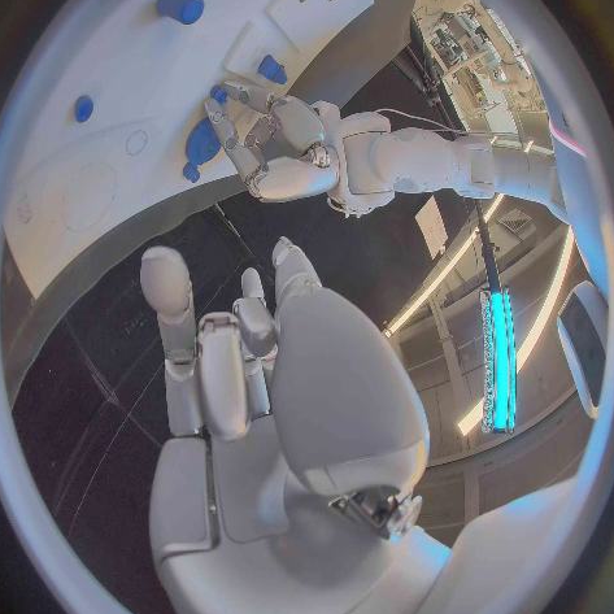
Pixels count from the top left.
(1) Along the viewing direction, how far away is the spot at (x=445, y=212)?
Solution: About 35.9 inches.
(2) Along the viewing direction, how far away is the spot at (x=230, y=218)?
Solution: About 33.7 inches.
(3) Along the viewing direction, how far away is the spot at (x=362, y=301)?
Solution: About 43.2 inches.
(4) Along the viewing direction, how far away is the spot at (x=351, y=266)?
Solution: About 40.0 inches.
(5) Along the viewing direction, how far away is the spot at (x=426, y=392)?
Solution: About 84.2 inches.
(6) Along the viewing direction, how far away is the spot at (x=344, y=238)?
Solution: About 37.1 inches.
